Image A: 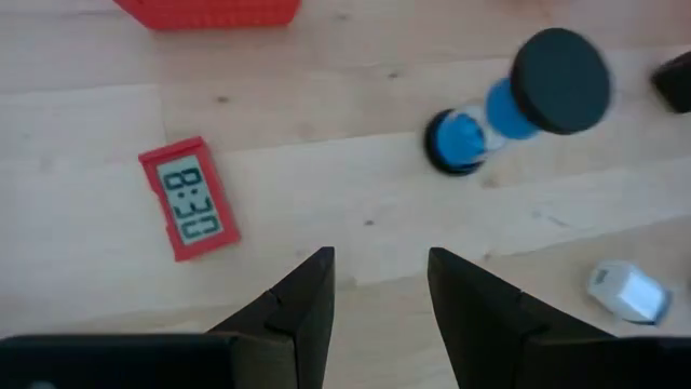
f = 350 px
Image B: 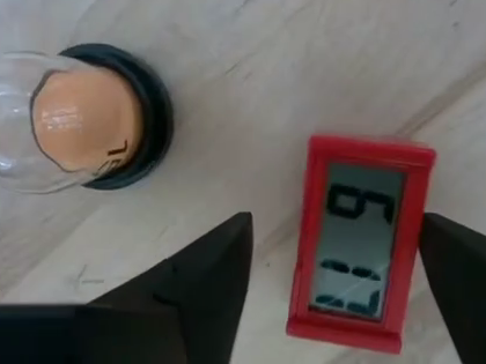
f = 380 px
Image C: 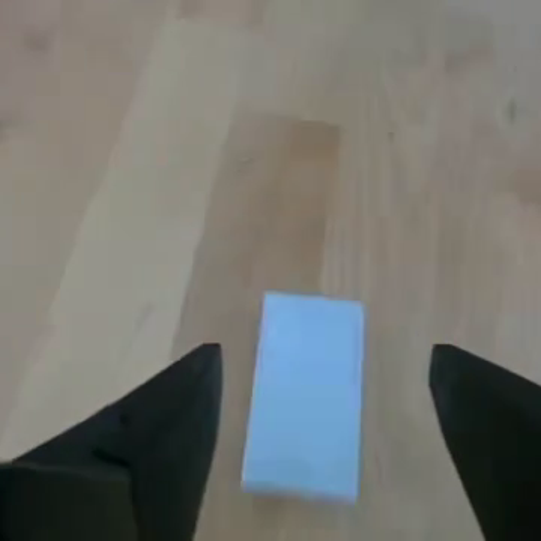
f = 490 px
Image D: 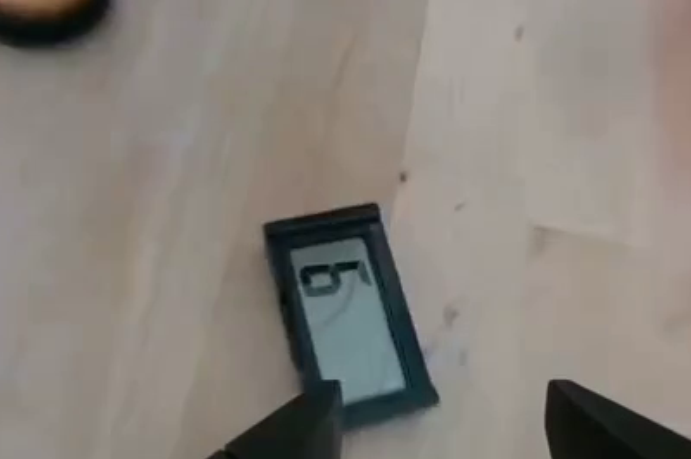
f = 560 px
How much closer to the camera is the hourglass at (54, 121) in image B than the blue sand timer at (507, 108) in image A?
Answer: 2.6 inches.
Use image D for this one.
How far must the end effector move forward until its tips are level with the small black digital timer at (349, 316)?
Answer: 2.1 inches.
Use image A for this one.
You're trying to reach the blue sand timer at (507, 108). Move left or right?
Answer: Right.
